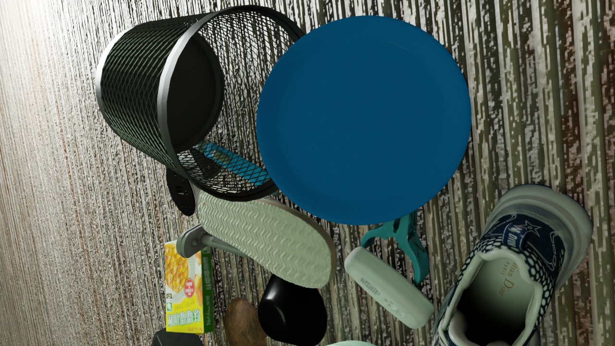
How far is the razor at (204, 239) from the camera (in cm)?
72.1
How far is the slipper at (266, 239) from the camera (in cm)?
64.8
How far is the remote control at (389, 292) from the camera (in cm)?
51.1
